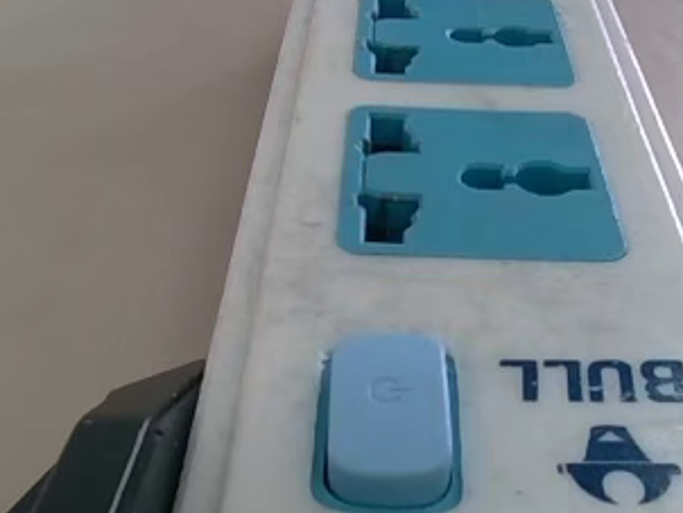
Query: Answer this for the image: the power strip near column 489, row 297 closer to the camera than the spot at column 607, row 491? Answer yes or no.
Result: No
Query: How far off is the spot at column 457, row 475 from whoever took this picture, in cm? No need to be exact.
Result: Approximately 7 cm
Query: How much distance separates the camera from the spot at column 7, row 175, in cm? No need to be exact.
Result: Approximately 17 cm
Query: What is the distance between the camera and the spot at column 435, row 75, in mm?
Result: Approximately 133 mm
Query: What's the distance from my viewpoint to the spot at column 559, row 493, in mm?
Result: Approximately 72 mm
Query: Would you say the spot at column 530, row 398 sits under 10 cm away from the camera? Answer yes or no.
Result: Yes
